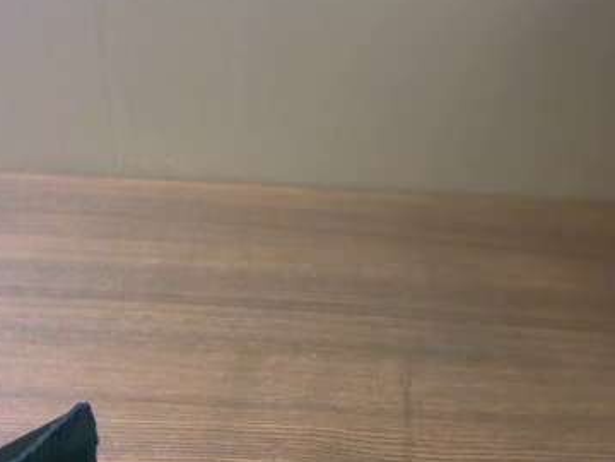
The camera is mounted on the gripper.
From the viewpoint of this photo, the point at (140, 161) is 63.1 cm away.
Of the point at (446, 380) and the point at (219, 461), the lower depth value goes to the point at (219, 461).
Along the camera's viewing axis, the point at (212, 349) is 38.0 cm out.
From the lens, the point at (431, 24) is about 54.8 cm away.
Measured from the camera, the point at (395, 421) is 32.4 cm away.
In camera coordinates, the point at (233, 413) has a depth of 33.0 cm.
